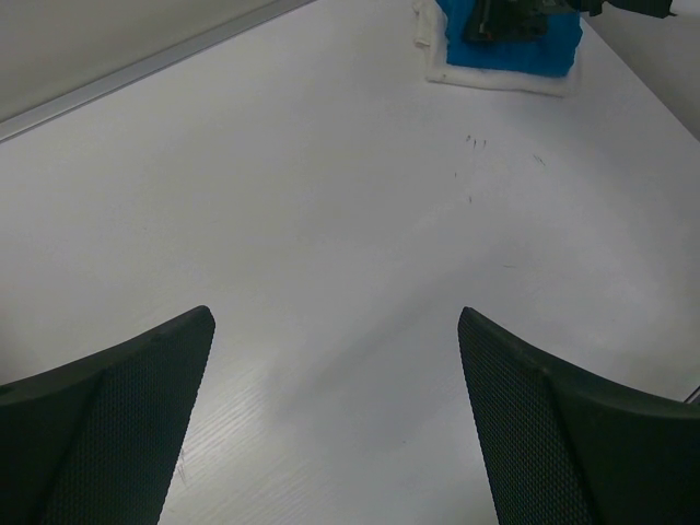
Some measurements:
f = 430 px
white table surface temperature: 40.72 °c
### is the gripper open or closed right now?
the gripper is open.

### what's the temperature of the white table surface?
40.72 °c

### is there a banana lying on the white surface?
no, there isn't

### From this vantage point, how far off is the worktop at (328,197) (centimetres)?
Approx. 51.6 cm.

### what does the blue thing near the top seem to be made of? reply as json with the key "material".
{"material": "fabric"}

